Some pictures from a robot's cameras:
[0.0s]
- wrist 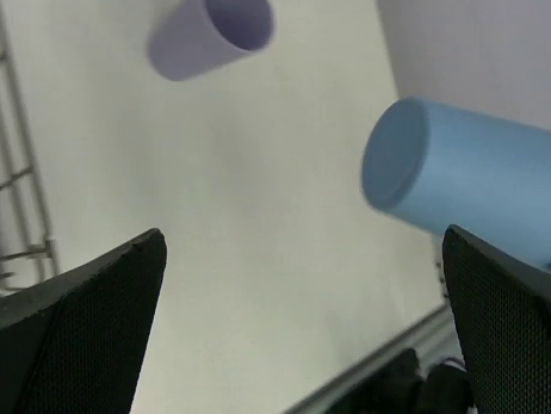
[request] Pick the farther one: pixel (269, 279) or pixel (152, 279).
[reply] Pixel (269, 279).
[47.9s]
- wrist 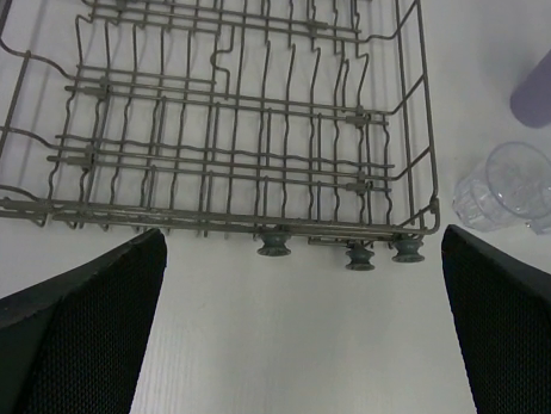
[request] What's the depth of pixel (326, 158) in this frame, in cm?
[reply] About 52cm.
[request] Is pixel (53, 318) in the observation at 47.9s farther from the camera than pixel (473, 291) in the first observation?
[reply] No.
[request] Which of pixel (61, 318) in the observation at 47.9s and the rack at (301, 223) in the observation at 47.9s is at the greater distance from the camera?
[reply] The rack at (301, 223) in the observation at 47.9s.
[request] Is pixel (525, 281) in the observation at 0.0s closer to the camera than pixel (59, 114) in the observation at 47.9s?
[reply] Yes.
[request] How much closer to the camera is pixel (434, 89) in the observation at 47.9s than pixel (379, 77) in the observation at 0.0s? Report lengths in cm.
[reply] 21cm.
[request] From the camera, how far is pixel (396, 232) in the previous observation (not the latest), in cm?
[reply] About 76cm.
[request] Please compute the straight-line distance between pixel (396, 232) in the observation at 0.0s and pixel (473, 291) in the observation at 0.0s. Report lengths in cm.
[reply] About 66cm.
